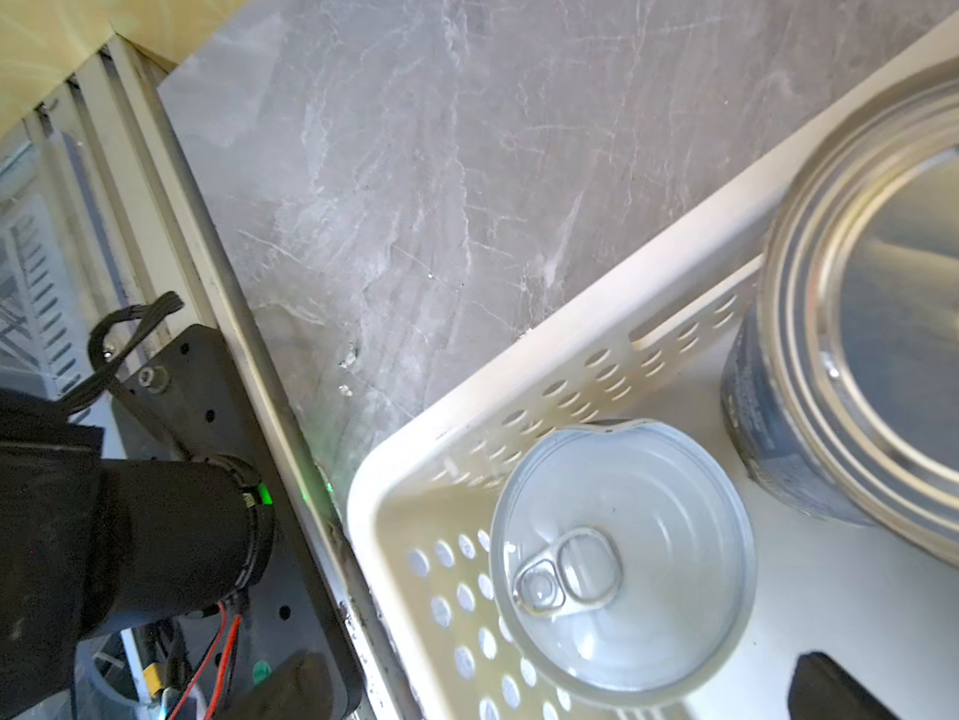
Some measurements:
> How big is the gap between the gripper tips and the corner can, in cm?
Distance from the fingertips to the corner can: 4.9 centimetres.
